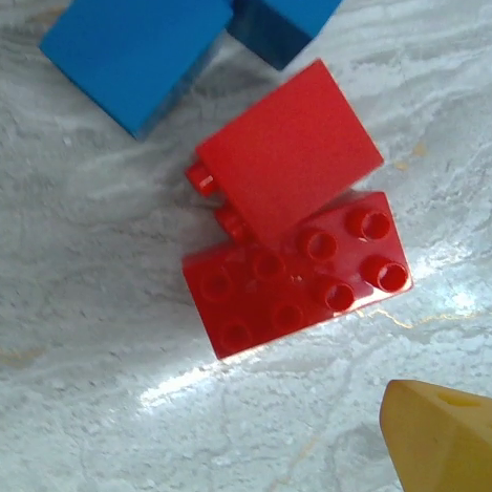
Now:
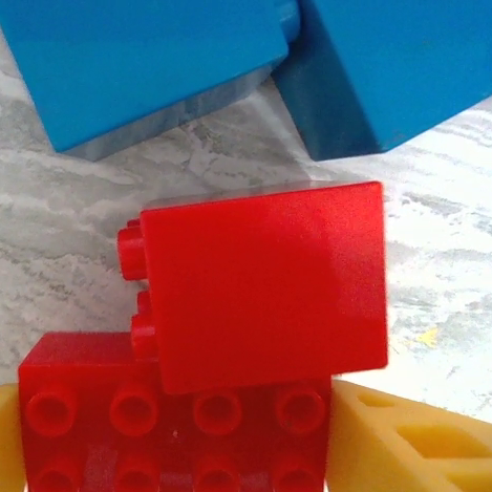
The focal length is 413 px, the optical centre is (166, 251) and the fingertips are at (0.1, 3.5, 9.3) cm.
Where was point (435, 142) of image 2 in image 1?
[353, 19]
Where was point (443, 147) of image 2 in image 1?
[361, 20]
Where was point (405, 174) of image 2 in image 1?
[345, 49]
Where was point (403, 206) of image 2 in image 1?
[355, 71]
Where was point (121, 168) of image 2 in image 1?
[161, 138]
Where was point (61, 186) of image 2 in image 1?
[128, 168]
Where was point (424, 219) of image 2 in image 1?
[373, 72]
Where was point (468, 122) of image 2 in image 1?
out of view
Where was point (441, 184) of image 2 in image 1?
[373, 43]
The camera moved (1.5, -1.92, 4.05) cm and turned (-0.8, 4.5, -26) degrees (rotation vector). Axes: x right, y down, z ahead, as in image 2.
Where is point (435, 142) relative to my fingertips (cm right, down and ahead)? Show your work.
Match in image 1: (353, 19)
Lens distortion: small
Without the rotation = (353, 19) rotated by (0.8, -4.5, 26) degrees = (397, 116)
Parallax in x = 397 - 435 = -38 px
Pixels from centre = 397 - 166 = 231 px
Depth = (focal length * move right - pixels from centre * move ahead) / parallax = (413 * 1.5 - 231 * 4.05) / (-38) = (619.5 - 935.55) / (-38) = -316.05 / (-38) = 8.3 cm
Right of the camera = (x - centre x) * depth / focal length = (435 - 166) * 8.3 / 413 = 5.4 cm
Down from the camera = (y - centre y) * depth / focal length = (142 - 251) * 8.3 / 413 = -2.2 cm
Offset = (right, down, depth) - fingertips = (5.4, -2.2, 8.3) - (0.1, 3.5, 9.3) = (5.3, -5.7, -1.0) cm
If I closed now, would that point be between the fingertips? no
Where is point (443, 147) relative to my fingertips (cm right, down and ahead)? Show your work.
Match in image 1: (361, 20)
Lens distortion: small
Without the rotation = (361, 20) rotated by (0.8, -4.5, 26) degrees = (403, 121)
Parallax in x = 403 - 443 = -40 px
Pixels from centre = 403 - 166 = 237 px
Depth = (focal length * move right - pixels from centre * move ahead) / parallax = (413 * 1.5 - 237 * 4.05) / (-40) = (619.5 - 959.85) / (-40) = -340.35 / (-40) = 8.5 cm
Right of the camera = (x - centre x) * depth / focal length = (443 - 166) * 8.5 / 413 = 5.7 cm
Down from the camera = (y - centre y) * depth / focal length = (147 - 251) * 8.5 / 413 = -2.1 cm
Offset = (right, down, depth) - fingertips = (5.7, -2.1, 8.5) - (0.1, 3.5, 9.3) = (5.6, -5.6, -0.8) cm
If I closed now, would that point be between the fingertips? no
